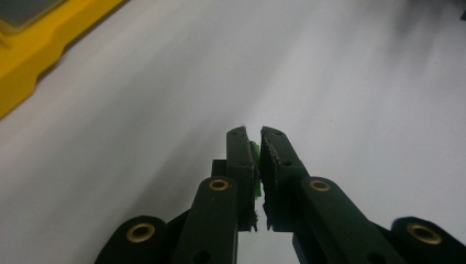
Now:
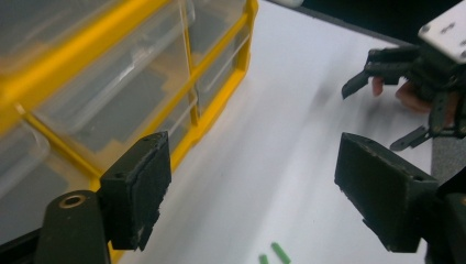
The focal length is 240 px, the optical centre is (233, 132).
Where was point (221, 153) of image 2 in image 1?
[193, 13]
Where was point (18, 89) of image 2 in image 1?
out of view
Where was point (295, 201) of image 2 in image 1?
[303, 95]
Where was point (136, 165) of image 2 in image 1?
on the gripper
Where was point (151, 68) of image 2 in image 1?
out of view
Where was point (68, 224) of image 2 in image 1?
on the gripper
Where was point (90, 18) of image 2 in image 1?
out of view
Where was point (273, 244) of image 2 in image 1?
hidden
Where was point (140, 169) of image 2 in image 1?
on the gripper
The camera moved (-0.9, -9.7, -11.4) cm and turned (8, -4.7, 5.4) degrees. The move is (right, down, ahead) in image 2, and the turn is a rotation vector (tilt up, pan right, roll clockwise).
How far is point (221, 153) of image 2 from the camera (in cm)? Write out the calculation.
In image 1: (193, 13)
Lens distortion: small
Without the rotation = (193, 13) rotated by (-8, 4.7, -5.4) degrees = (206, 56)
Parallax in y = 56 - 153 = -97 px
Pixels from centre = 56 - 132 = -76 px
Depth = (focal length * move down - pixels from centre * move ahead) / parallax = (240 * (-9.7) - (-76) * (-11.4)) / (-97) = (-2328 - 866.4) / (-97) = -3194.4 / (-97) = 32.9 cm
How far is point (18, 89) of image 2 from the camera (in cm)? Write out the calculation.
In image 1: out of view, so can't triangulate
Depth by eye ~ 9.8 cm
